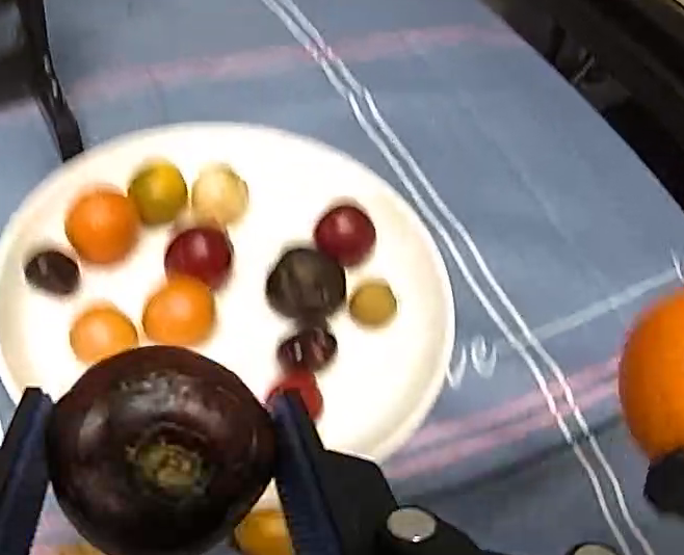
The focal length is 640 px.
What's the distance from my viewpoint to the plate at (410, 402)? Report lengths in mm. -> Depth: 322 mm.
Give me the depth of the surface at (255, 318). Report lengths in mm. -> 362 mm.
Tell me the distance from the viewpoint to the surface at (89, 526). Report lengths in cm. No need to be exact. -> About 10 cm from the camera.
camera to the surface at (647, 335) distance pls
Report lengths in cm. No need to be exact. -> Estimated at 13 cm.
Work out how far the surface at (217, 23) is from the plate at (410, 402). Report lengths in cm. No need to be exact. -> Somewhere around 37 cm.
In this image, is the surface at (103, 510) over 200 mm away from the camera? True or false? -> false
